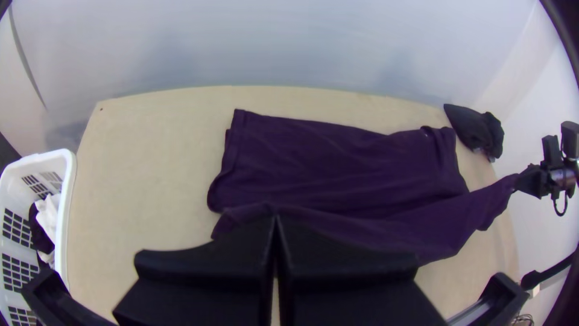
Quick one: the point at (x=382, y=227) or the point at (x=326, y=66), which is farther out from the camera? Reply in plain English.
The more distant is the point at (x=326, y=66).

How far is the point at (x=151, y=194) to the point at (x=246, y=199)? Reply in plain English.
Around 13.2cm, point to point.

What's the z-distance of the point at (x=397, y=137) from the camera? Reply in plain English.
The depth is 35.7cm.

